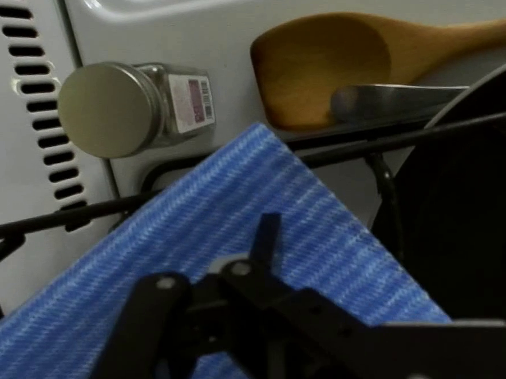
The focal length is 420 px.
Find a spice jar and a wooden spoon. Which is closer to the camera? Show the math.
Spice jar: at (135, 108), depth: about 18.6 cm
Wooden spoon: at (328, 51), depth: about 26.4 cm
Depths: 18.6 < 26.4
Answer: spice jar
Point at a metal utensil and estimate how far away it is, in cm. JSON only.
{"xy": [374, 103], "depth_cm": 26.5}
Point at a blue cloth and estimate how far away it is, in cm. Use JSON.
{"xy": [193, 226], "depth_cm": 15.2}
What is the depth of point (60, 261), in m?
0.258
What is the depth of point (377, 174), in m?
0.177
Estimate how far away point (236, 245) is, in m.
0.157
